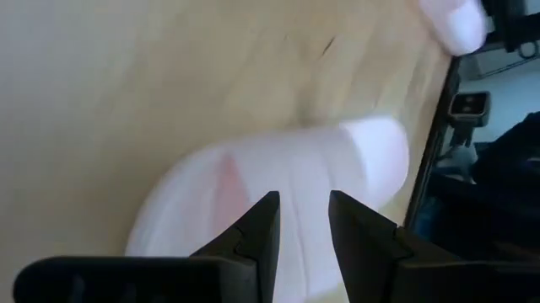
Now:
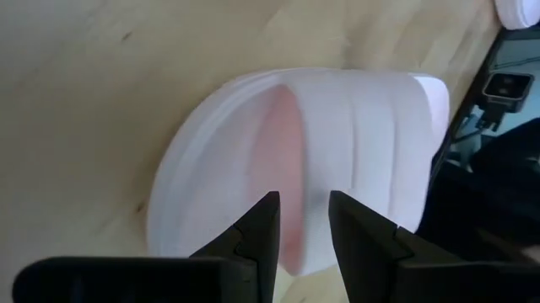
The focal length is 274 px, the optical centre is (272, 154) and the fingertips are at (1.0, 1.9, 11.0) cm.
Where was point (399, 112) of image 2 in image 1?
[331, 166]
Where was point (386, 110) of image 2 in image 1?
[317, 168]
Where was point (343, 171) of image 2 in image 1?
[290, 221]
